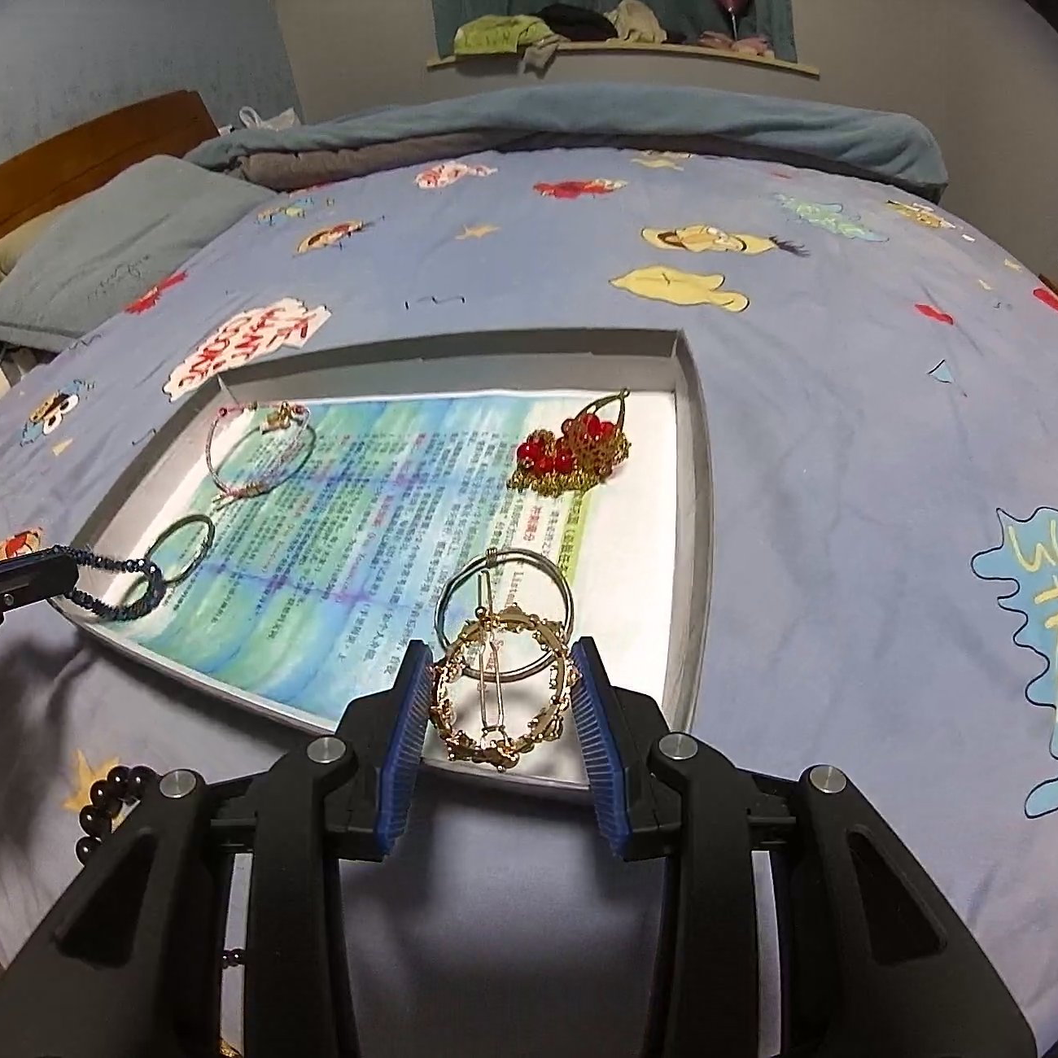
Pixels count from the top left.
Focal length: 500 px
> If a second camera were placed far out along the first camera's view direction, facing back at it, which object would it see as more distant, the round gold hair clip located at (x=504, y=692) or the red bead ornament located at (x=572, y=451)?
the round gold hair clip
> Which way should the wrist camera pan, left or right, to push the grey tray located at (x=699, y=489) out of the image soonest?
left
